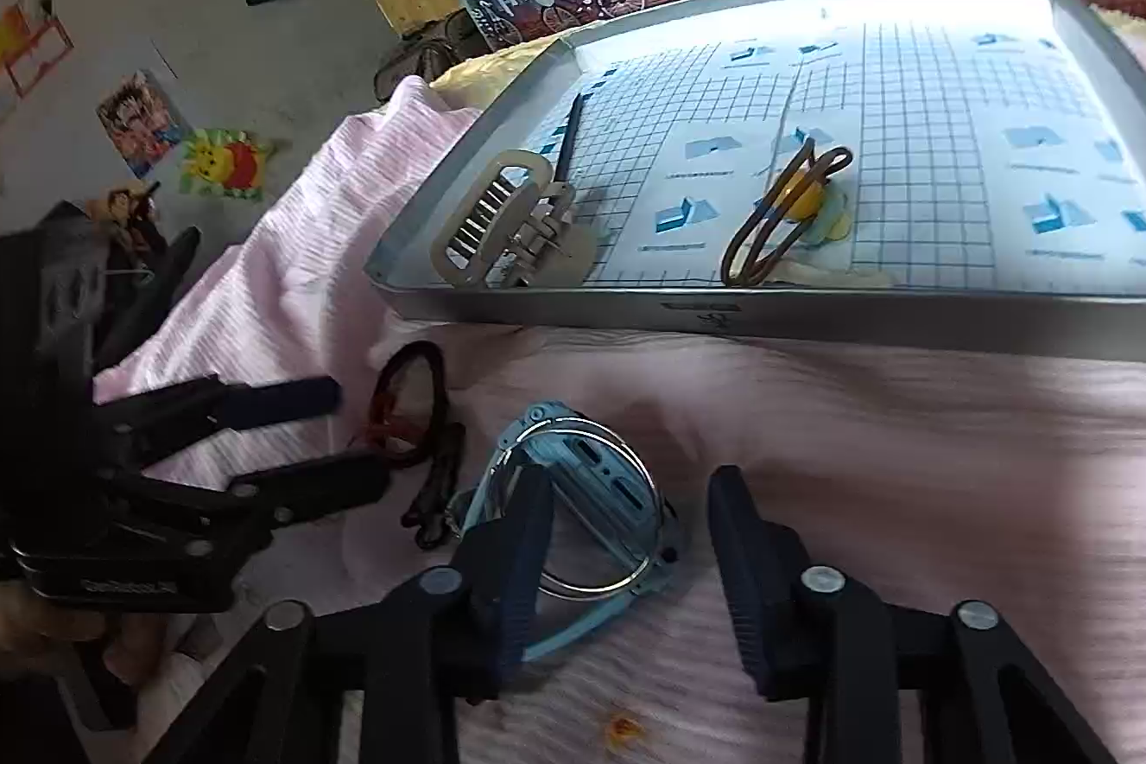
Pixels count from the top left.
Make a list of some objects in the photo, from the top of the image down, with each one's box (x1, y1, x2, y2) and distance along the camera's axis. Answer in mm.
1. brown hair tie: [720, 138, 853, 288]; 170 mm
2. blue hair claw clip: [460, 401, 684, 661]; 124 mm
3. silver metal bangle: [486, 416, 665, 602]; 128 mm

